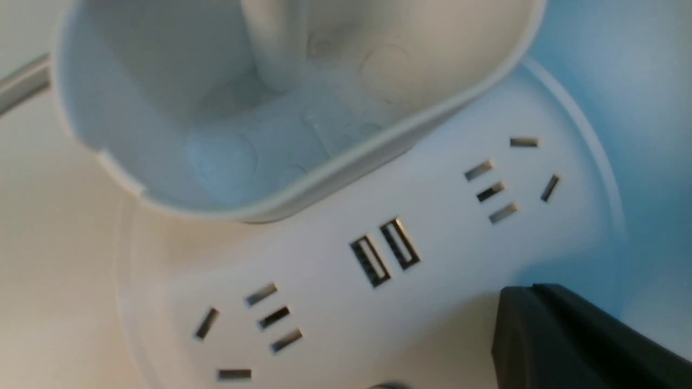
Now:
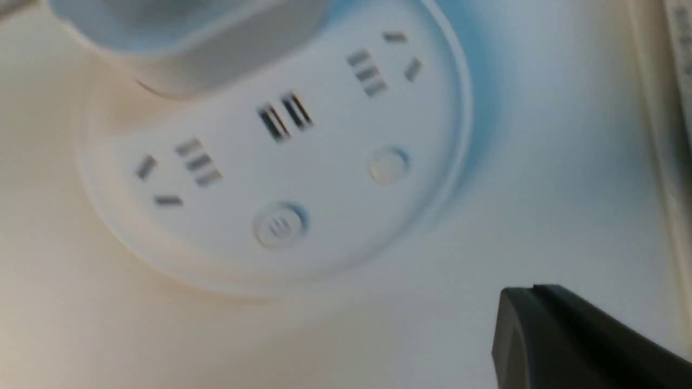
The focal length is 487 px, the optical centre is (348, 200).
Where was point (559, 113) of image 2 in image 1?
out of view
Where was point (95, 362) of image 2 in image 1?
out of view
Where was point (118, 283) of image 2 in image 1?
out of view
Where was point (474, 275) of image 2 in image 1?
out of view
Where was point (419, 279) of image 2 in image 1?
out of view
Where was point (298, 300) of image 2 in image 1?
out of view
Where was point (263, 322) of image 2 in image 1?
out of view
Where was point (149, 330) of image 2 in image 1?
out of view
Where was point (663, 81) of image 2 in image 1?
out of view
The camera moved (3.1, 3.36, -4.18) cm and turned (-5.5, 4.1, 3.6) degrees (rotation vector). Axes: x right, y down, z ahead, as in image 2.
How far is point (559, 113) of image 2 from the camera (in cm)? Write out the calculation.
In image 1: out of view, so can't triangulate
Estimated depth ≈ 17.7 cm
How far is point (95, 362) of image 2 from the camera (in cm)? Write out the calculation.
In image 1: out of view, so can't triangulate
Estimated depth ≈ 15.8 cm
